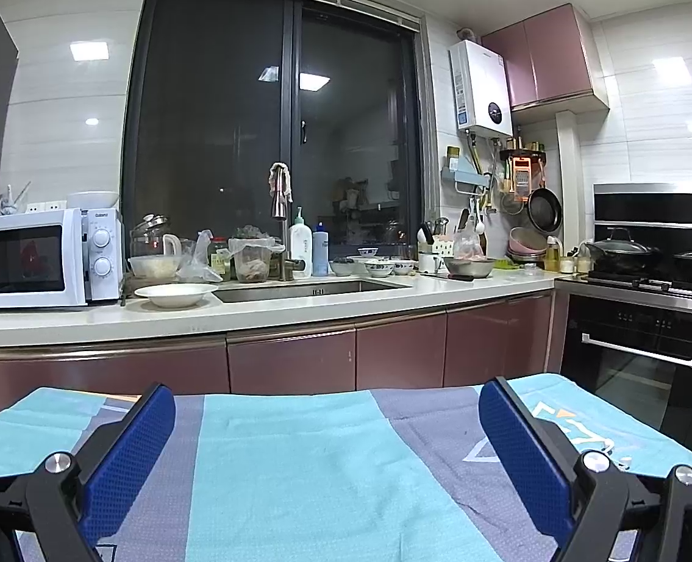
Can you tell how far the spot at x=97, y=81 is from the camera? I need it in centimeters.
around 100.3 cm
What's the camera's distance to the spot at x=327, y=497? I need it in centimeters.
around 32.6 cm
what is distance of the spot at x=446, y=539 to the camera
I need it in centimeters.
around 25.7 cm
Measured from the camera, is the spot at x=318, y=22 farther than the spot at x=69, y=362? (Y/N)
Y
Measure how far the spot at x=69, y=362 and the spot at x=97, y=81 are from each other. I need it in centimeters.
around 103.6 cm
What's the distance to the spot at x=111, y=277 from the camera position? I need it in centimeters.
around 83.9 cm
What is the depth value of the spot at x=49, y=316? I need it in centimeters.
around 68.0 cm
